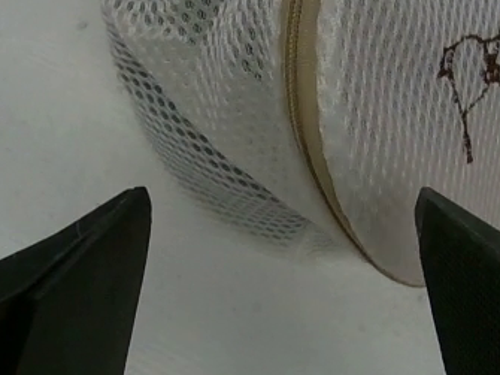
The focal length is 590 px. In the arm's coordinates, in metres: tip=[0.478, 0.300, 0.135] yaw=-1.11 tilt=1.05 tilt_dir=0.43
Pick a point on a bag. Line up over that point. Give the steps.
Bag: at (342, 23)
Spot straight below the gripper: (275, 185)
Offset right in the picture ≈ 0.015 m
Offset up in the picture ≈ 0.037 m
Picture right, in the arm's axes = (cos(yaw), sin(yaw)) = (cos(-1.11), sin(-1.11)) = (0.445, -0.896)
Picture up, in the arm's axes = (-sin(yaw), cos(yaw)) = (0.896, 0.445)
Move = offset right × picture right + offset up × picture up = 0.015 × (0.445, -0.896) + 0.037 × (0.896, 0.445) = (0.040, 0.003) m
New position = tip + move = (0.478, 0.300) + (0.040, 0.003) = (0.518, 0.303) m
Distance to move = √(0.040² + 0.003²) = 0.040 m
Lined up before the move (within 0.02 m)? 0.040 ≥ 0.02, so no
